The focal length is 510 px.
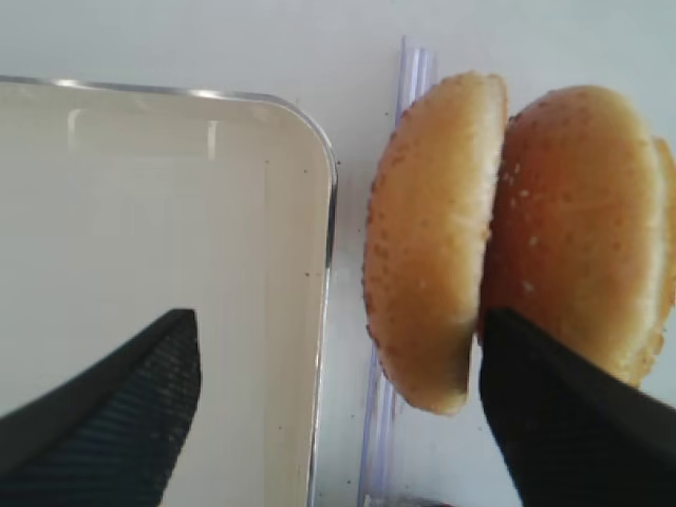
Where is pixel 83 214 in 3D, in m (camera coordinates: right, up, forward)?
(-0.111, 0.010, 0.225)

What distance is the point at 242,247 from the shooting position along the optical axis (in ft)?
0.72

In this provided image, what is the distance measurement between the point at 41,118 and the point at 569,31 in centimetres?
21.2

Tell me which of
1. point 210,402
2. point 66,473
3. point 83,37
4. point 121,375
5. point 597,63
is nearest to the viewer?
point 66,473

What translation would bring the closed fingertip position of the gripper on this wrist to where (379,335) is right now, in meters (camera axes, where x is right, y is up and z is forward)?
(0.010, 0.001, 0.003)

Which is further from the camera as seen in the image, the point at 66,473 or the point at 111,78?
the point at 111,78

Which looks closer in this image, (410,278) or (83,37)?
(410,278)

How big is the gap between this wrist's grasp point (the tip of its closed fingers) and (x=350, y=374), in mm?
110

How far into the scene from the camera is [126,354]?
0.312 ft

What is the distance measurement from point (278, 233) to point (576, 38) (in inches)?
5.29

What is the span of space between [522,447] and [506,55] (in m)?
0.14

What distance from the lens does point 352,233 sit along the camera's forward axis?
212 mm

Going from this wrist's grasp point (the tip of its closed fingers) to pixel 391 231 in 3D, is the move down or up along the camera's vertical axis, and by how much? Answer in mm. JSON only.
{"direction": "up", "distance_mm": 26}

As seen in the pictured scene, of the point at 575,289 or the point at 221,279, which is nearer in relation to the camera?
the point at 575,289

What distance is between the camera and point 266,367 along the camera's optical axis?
22.9cm

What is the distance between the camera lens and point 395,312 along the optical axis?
0.12 metres

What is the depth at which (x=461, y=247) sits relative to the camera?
0.349 feet

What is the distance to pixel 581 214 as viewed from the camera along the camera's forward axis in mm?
116

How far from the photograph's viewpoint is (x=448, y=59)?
19.6 cm

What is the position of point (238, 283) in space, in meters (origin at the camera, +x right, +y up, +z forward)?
(-0.045, -0.020, 0.223)

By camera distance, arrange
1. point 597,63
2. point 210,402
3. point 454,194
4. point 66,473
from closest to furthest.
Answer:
point 66,473 → point 454,194 → point 597,63 → point 210,402

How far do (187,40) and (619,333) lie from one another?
181 millimetres

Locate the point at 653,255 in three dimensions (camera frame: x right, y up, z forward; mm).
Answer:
(66, -4, 109)

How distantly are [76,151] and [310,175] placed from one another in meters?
0.10

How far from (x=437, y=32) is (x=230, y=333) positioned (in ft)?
0.49

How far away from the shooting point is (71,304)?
0.771ft

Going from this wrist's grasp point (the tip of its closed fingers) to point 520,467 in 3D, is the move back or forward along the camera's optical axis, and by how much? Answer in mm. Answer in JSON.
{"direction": "back", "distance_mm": 21}
